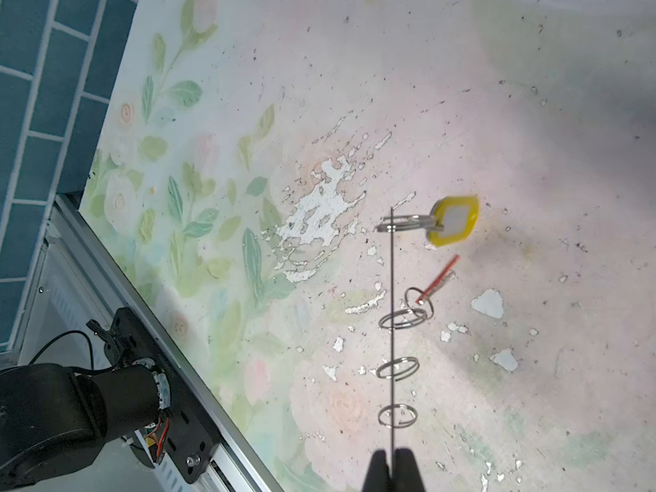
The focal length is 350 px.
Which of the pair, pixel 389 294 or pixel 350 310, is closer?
pixel 389 294

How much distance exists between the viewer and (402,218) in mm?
253

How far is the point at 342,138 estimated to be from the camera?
0.286 m

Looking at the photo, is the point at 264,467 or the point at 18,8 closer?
the point at 264,467

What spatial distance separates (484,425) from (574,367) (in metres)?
0.069

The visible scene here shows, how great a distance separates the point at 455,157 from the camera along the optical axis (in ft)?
0.761

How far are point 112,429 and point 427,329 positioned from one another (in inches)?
12.24

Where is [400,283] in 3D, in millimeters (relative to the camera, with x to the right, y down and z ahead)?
(55, 26, 256)

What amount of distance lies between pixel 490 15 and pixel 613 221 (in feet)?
0.467

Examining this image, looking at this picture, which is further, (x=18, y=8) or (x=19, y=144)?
(x=19, y=144)

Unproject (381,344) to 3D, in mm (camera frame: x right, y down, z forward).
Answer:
(43, 71, 266)

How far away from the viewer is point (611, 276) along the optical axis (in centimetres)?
17.8

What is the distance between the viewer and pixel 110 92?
1.744ft

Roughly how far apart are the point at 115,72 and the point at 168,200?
21.8 cm

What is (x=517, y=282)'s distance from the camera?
208 millimetres

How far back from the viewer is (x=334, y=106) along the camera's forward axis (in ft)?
0.954

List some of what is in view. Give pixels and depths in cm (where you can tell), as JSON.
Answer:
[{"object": "keyring", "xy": [403, 321]}, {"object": "red tag", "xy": [440, 276], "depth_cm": 23.8}, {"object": "yellow tag", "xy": [454, 221]}]

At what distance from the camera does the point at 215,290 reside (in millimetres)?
376
